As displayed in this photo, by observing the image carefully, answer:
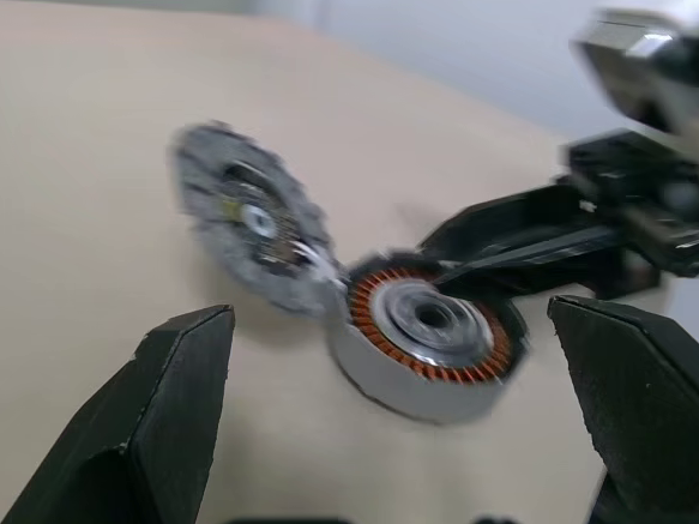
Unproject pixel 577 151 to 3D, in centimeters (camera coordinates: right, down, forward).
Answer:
(9.1, -4.4, 19.0)

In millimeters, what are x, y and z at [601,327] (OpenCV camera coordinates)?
(45, 12, 85)

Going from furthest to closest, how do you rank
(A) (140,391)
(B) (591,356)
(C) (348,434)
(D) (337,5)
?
(D) (337,5) → (C) (348,434) → (B) (591,356) → (A) (140,391)

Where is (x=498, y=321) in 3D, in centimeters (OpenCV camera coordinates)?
(6.9, 2.8, 22.0)

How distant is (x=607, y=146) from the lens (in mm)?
187

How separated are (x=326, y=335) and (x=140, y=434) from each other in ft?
0.54

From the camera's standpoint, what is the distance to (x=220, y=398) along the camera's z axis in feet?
0.31

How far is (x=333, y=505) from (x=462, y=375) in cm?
7.1

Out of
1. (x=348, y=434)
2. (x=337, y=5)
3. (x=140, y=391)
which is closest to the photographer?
(x=140, y=391)

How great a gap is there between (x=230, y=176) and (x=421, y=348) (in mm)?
106

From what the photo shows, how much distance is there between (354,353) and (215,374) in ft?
0.35

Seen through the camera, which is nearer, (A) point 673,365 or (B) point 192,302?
(A) point 673,365

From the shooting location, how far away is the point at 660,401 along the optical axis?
69 mm

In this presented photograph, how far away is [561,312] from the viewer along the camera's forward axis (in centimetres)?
10.0

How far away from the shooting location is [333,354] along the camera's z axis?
0.703 feet

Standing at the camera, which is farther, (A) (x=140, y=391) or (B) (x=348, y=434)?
(B) (x=348, y=434)

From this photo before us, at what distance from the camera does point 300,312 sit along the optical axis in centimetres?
18.2

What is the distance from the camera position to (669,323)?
7.7cm

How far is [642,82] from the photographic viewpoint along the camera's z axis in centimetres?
15.6

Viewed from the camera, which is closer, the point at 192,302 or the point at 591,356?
the point at 591,356

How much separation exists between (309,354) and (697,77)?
0.17 metres

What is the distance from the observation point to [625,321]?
79 millimetres

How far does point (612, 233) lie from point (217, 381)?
152 mm
